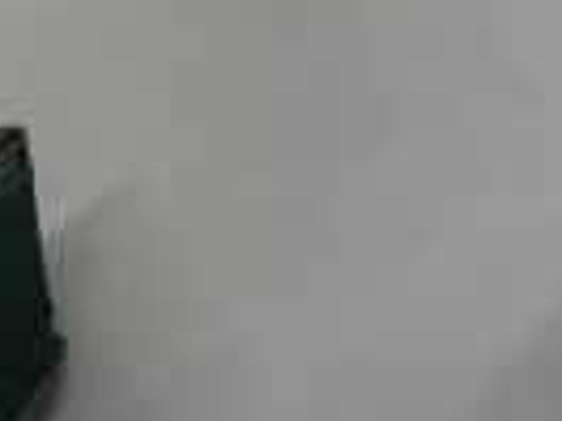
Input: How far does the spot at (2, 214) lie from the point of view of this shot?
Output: Its depth is about 85 millimeters.
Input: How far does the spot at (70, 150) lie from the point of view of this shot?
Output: Its depth is about 113 millimeters.
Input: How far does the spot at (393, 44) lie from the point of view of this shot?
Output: Its depth is about 117 millimeters.
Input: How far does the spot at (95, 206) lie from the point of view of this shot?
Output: Its depth is about 110 millimeters.
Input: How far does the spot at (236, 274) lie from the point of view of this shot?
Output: Its depth is about 106 millimeters.
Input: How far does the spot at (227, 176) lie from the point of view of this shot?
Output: Its depth is about 111 millimeters.
